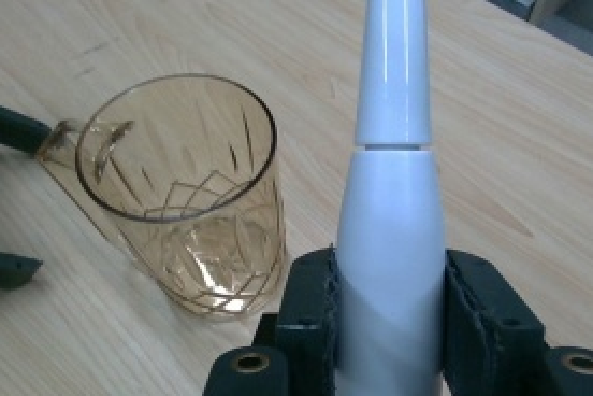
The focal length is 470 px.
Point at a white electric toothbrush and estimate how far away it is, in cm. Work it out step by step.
Position in the image: (387, 323)
Endpoints: (336, 257), (443, 259)
Apparent size = √((443 - 336)² + (259 - 257)²) = 107 px
True size ≈ 2.1 cm
Distance from the camera = focal length · true size / apparent size = 470 · 2.1 / 107 = 9.2 cm
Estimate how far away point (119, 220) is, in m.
0.166
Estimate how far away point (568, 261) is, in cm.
27.9
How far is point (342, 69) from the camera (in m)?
0.358
